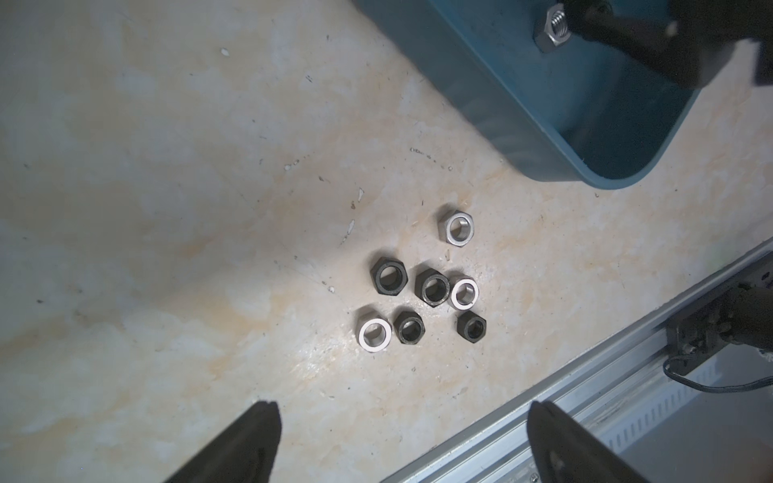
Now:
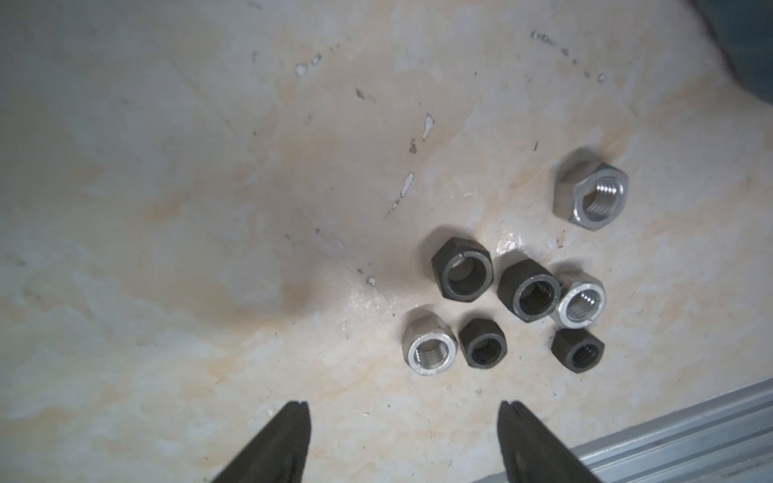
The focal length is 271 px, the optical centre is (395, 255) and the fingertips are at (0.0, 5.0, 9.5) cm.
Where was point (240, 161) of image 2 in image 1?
[247, 217]
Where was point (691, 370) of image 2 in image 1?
[552, 339]
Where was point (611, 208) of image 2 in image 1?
[469, 234]
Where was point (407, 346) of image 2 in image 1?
[358, 335]
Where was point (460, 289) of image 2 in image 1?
[388, 287]
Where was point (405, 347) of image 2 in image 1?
[356, 336]
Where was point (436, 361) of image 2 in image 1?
[379, 344]
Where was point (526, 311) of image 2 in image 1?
[431, 298]
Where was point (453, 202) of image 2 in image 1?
[379, 236]
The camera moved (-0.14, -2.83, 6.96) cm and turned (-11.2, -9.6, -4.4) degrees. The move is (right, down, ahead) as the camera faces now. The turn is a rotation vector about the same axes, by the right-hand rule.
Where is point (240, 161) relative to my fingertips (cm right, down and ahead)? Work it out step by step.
In image 1: (247, 217)
Lens distortion: small
Corrected for the turn = (247, 217) rotated by (11.2, 9.6, 4.4) degrees = (301, 156)
Shift in x = 301 − 240 = 61 px
Pixels from centre = 301 − 395 = -94 px
Depth = (focal length × move right − pixels from centre × move ahead) ÷ shift = (271 × (-0.14) − (-94) × 6.96) ÷ 61 = (-37.94 − (-654.24)) ÷ 61 = 616.3 ÷ 61 = 10.1 cm
Right of the camera ≈ -5.8 cm
Down from the camera ≈ -3.3 cm
From the fingertips = (right, down, depth) − fingertips = (-5.8, -3.3, 10.1) − (0.0, 5.0, 9.5) = (-5.8, -8.3, 0.6) cm
Would the fingertips close on that exact spot? no
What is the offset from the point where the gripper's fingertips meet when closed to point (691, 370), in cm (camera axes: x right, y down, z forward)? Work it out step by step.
In image 1: (552, 339)
Lens distortion: small
Corrected for the turn = (552, 339) rotated by (11.2, 9.6, 4.4) degrees = (604, 304)
Shift in x = 604 − 691 = -87 px
Pixels from centre = 604 − 395 = 209 px
Depth = (focal length × move right − pixels from centre × move ahead) ÷ shift = (271 × (-0.14) − 209 × 6.96) ÷ (-87) = (-37.94 − 1454.64) ÷ (-87) = -1492.58 ÷ (-87) = 17.2 cm
Right of the camera ≈ 18.9 cm
Down from the camera ≈ 6.7 cm
From the fingertips = (right, down, depth) − fingertips = (18.9, 6.7, 17.2) − (0.0, 5.0, 9.5) = (18.9, 1.7, 7.7) cm
Would the fingertips close on that exact spot? no
